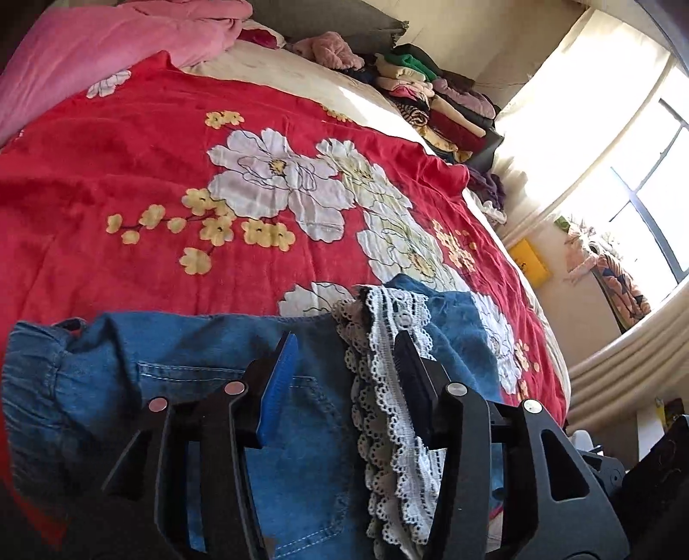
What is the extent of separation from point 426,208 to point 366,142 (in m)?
0.150

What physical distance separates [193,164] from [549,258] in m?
1.854

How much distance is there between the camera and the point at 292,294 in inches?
7.22

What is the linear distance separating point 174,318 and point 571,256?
6.094 feet

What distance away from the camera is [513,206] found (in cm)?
151.2

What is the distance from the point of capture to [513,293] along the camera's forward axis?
38.0 cm

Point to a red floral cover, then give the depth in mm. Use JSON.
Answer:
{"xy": [129, 172], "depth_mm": 155}

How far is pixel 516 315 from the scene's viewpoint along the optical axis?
14.15 inches

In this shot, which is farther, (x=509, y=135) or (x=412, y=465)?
(x=509, y=135)

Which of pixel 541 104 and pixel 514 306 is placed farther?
pixel 541 104

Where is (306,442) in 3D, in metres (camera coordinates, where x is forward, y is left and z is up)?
(0.116, 0.019, -0.086)

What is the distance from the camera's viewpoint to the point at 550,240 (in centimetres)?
133.9

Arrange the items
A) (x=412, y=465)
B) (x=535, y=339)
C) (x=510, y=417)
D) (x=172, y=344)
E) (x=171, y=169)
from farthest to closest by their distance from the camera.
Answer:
1. (x=535, y=339)
2. (x=171, y=169)
3. (x=412, y=465)
4. (x=172, y=344)
5. (x=510, y=417)

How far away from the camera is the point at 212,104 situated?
0.896 ft

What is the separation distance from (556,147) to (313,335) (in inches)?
78.33

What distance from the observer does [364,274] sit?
0.763 feet

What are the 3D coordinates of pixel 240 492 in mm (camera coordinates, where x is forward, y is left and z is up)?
(38, 22, -45)

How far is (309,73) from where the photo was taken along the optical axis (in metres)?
0.836
